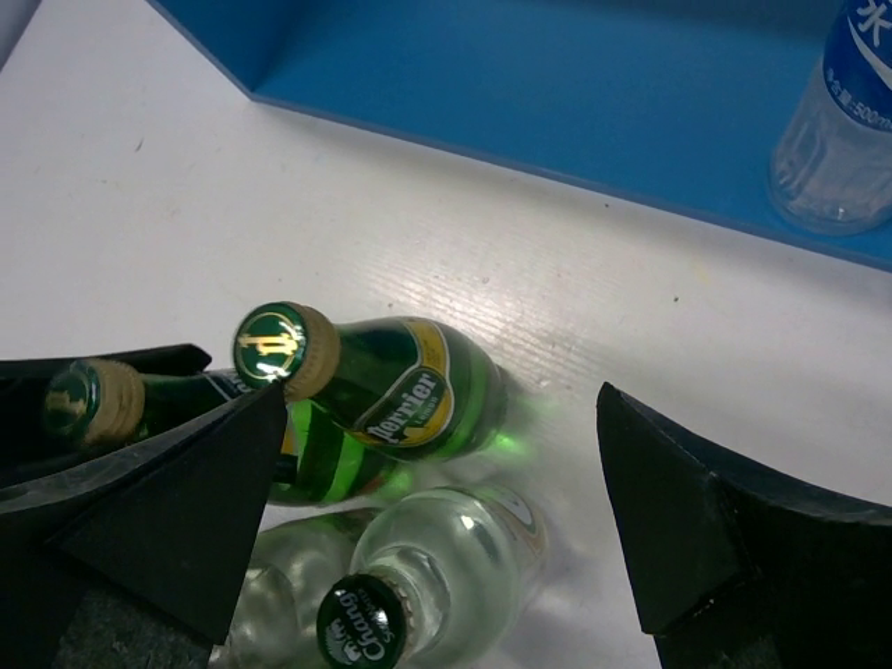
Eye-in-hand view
The green bottle seen at column 103, row 407 or the green Chang cap seen at column 360, row 620 — which is the hand nearer to?
The green Chang cap.

